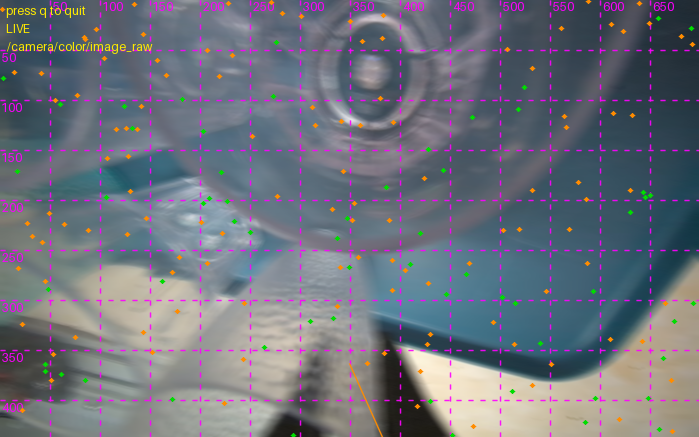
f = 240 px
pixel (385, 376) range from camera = 0.074 m
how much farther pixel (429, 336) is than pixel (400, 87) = 0.045 m
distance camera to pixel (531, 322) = 0.160 m
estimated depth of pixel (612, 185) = 0.128 m
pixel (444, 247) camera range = 0.149 m
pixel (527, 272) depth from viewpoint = 0.149 m
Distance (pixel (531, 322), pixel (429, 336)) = 0.065 m
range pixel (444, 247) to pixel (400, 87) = 0.088 m
